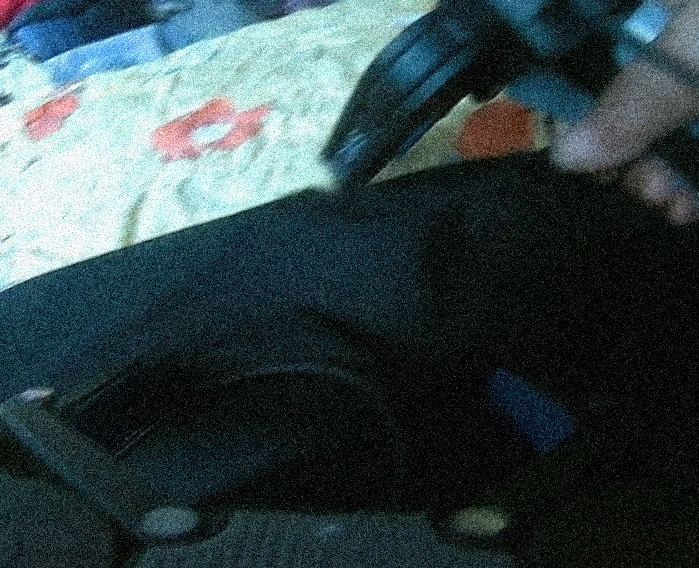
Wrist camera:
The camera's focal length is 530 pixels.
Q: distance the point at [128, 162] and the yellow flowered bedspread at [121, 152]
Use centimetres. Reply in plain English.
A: Going straight from the point at [128, 162] to the yellow flowered bedspread at [121, 152] covers 3.4 cm.
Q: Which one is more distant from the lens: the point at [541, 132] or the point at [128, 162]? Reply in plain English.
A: Of the pair the point at [541, 132] and the point at [128, 162], the one farther out is the point at [128, 162].
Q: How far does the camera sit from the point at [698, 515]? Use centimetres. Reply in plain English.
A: Seen from the camera, the point at [698, 515] lies at a depth of 5.7 cm.
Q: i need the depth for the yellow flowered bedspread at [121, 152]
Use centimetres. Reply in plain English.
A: The yellow flowered bedspread at [121, 152] is at a depth of 37.4 cm.
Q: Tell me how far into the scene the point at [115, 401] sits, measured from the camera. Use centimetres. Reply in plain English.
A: The point at [115, 401] sits 11.5 cm from the camera.
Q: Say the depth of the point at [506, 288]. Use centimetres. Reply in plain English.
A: From the lens, the point at [506, 288] is about 15.7 cm away.
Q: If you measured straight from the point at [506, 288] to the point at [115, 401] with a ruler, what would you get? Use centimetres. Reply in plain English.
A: Measured point to point, the point at [506, 288] and the point at [115, 401] are 11.4 cm apart.
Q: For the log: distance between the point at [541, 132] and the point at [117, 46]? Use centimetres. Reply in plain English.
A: In the real scene, the point at [541, 132] and the point at [117, 46] are separated by 91.0 cm, point to point.
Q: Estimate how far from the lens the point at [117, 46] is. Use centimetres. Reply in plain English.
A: The camera depth at the point at [117, 46] is 88.5 cm.
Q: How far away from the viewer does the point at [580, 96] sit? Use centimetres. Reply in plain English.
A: The depth of the point at [580, 96] is 14.2 cm.
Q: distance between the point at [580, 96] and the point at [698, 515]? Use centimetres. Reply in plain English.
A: The point at [580, 96] and the point at [698, 515] are 12.4 cm apart.
